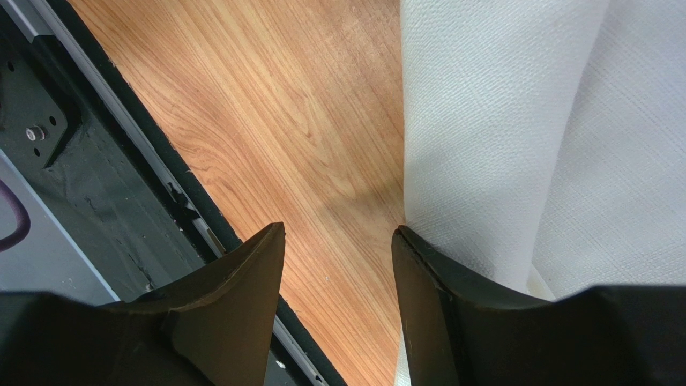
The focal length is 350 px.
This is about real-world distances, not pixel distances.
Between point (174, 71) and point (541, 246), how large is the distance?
18.9 cm

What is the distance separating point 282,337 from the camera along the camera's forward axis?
9.17 inches

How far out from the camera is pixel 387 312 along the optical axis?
0.181 m

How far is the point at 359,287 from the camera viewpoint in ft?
0.595

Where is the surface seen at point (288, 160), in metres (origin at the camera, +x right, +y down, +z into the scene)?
(-0.024, -0.015, 0.169)

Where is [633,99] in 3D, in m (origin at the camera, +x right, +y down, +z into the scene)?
(0.092, -0.029, 0.106)

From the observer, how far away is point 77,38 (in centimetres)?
20.7

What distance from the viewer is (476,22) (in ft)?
0.345

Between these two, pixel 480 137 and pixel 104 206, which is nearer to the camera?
pixel 480 137

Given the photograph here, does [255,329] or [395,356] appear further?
[395,356]

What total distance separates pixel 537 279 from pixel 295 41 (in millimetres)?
140

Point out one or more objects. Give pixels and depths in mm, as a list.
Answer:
- napkin (515, 120): 112 mm

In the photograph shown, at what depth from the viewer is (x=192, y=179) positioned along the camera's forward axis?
22.8cm

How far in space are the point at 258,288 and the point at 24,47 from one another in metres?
0.233

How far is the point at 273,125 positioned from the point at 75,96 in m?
0.147

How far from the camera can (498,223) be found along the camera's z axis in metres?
0.126

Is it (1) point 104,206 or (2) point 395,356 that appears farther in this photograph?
(1) point 104,206

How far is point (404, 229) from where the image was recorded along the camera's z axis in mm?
133
